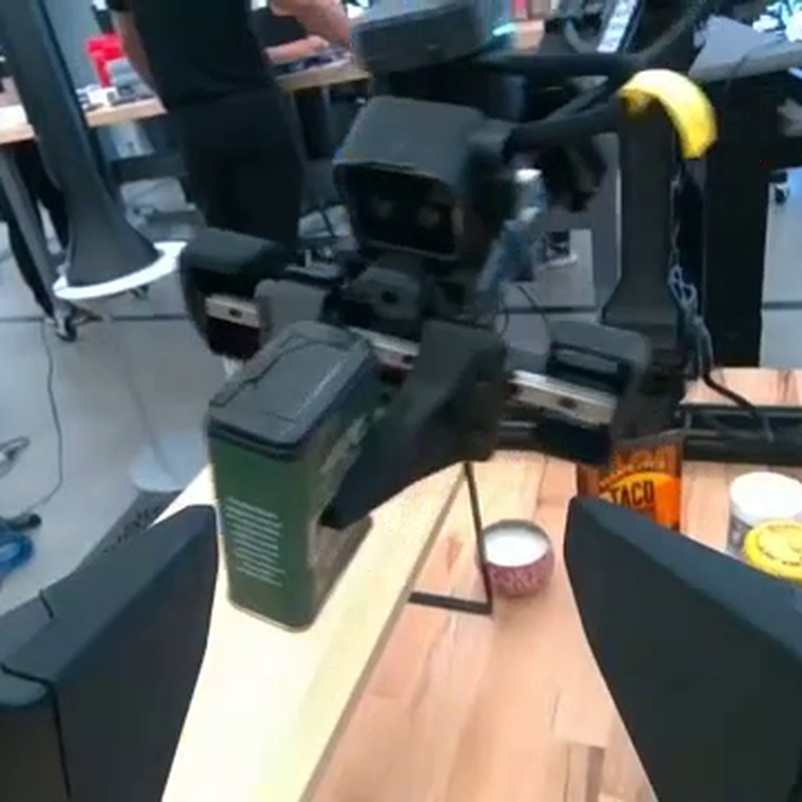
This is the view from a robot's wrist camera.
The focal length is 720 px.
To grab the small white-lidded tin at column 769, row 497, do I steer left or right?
right

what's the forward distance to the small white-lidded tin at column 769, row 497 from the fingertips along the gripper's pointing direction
318 millimetres

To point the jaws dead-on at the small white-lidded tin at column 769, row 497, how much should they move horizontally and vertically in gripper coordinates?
right by 266 millimetres / down by 156 millimetres

